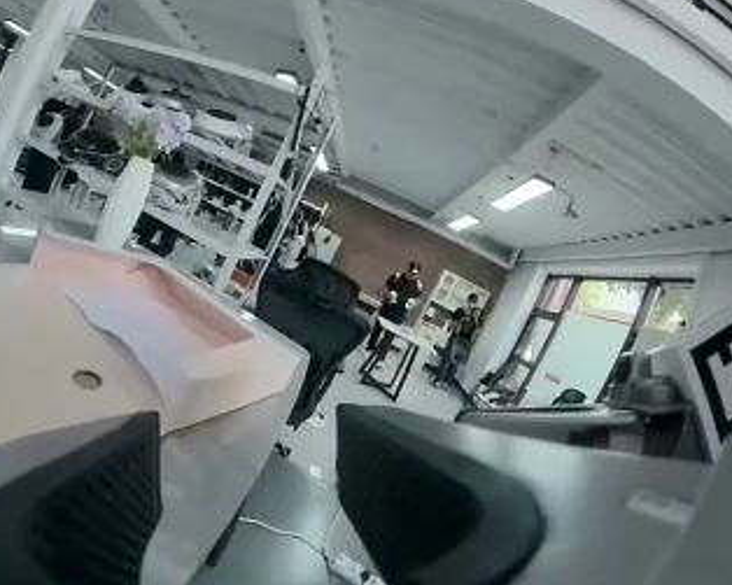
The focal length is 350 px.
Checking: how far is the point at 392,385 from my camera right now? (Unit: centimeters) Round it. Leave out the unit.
447
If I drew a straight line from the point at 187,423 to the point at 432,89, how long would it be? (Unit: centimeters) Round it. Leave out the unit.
334
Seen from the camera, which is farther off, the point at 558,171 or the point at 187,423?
point at 558,171
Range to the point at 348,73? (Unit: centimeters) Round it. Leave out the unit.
315
